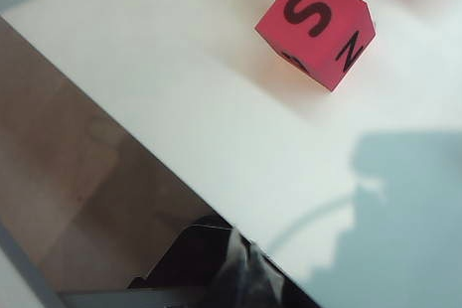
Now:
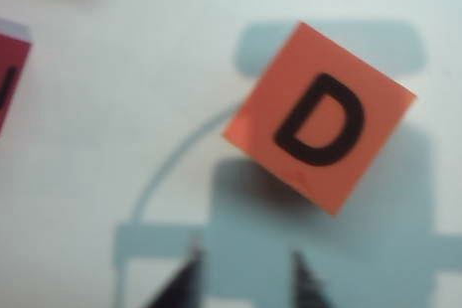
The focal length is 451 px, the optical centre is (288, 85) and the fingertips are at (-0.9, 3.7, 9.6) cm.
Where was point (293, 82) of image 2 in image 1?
out of view
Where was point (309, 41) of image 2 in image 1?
out of view
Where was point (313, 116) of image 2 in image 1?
out of view
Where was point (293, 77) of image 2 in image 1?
out of view
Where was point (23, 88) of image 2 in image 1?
[361, 64]
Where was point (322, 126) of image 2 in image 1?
out of view
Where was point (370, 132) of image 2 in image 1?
out of view
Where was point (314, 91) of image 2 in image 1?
out of view
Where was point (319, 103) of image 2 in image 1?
out of view
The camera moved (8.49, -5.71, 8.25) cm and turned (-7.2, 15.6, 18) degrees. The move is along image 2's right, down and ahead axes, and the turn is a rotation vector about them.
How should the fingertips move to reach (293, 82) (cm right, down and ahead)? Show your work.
Same point in image 1: out of view, so can't triangulate
Depth by eye ≈ 16.3 cm
Right of the camera = (x - centre x) × depth / focal length = (293 - 288) × 16.3 / 451 = 0.2 cm
Down from the camera = (y - centre y) × depth / focal length = (82 - 85) × 16.3 / 451 = -0.1 cm
From the fingertips = (right, down, depth) - fingertips = (0.2, -0.1, 16.3) - (-0.9, 3.7, 9.6) = (1.1, -3.8, 6.7) cm
Would closing now pinch that exact spot? no
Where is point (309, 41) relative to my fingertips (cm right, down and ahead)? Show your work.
Same point in image 1: out of view, so can't triangulate
Depth by eye ≈ 16.4 cm
Right of the camera = (x - centre x) × depth / focal length = (309 - 288) × 16.4 / 451 = 0.8 cm
Down from the camera = (y - centre y) × depth / focal length = (41 - 85) × 16.4 / 451 = -1.6 cm
From the fingertips = (right, down, depth) - fingertips = (0.8, -1.6, 16.4) - (-0.9, 3.7, 9.6) = (1.7, -5.3, 6.8) cm
Would closing now pinch that exact spot? no
